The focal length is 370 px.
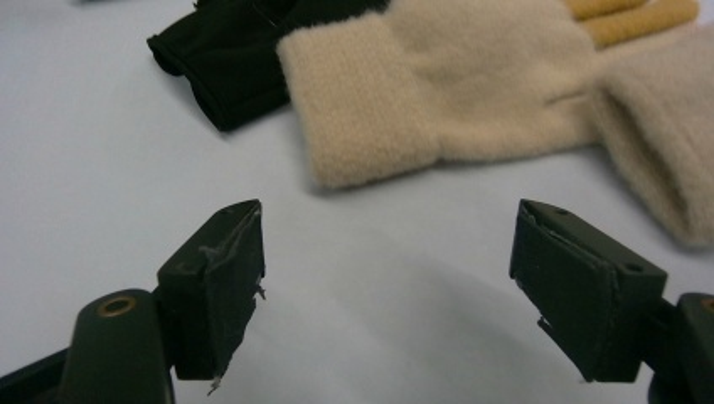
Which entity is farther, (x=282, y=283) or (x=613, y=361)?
(x=282, y=283)

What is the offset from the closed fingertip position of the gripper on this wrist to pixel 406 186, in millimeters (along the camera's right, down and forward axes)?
(11, -13, 35)

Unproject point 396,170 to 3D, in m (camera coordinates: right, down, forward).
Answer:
(0.016, -0.012, 0.142)

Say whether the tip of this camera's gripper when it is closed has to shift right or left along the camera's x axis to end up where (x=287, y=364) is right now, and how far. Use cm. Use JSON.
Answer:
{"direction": "left", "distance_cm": 3.1}

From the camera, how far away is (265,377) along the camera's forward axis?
118 millimetres

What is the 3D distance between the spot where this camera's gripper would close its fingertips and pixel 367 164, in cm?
3.3

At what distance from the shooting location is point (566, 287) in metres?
0.074

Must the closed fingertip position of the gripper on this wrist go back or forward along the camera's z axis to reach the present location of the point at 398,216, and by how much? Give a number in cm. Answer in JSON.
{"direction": "forward", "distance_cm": 2.8}

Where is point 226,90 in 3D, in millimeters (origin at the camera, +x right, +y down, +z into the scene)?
(-59, -51, 166)

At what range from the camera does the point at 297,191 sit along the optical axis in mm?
150

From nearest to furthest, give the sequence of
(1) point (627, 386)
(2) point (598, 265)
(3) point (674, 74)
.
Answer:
(2) point (598, 265), (1) point (627, 386), (3) point (674, 74)

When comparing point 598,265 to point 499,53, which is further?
point 499,53

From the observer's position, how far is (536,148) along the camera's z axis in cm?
14.5

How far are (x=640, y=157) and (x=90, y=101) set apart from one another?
0.252 m

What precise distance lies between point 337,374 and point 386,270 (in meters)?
0.038

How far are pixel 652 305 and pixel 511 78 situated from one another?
0.367 ft

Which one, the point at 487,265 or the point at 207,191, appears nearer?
the point at 487,265

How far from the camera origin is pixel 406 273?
13.0 centimetres

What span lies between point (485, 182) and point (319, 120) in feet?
0.230

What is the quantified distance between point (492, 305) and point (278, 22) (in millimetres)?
165

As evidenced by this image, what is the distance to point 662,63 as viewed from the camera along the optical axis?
131 mm

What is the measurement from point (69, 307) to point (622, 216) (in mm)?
206

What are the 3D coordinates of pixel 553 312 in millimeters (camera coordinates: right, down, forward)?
(42, 24, 78)

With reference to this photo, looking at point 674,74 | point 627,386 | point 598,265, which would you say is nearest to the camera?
point 598,265

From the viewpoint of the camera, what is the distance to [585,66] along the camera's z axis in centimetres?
15.7

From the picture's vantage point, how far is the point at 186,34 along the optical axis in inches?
7.21

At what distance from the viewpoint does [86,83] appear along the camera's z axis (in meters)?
0.198
